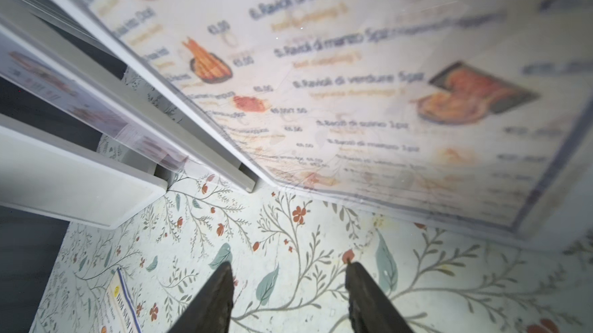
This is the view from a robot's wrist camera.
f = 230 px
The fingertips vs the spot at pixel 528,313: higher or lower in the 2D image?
Higher
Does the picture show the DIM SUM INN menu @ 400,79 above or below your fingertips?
Above
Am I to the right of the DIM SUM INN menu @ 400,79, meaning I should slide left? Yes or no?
No
